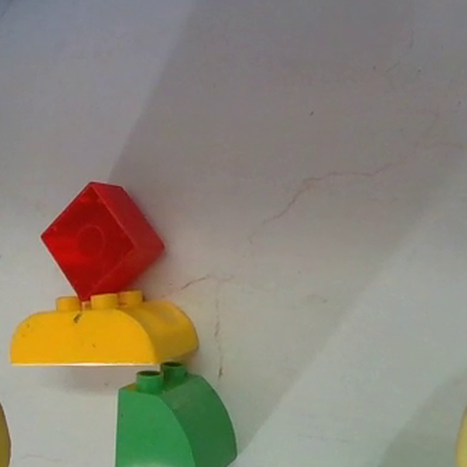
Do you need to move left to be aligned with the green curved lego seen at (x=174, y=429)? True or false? True
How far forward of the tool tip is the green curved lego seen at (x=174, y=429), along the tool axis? About 2.4 inches
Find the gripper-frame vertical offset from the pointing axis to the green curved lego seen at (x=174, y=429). Down 2.5 inches
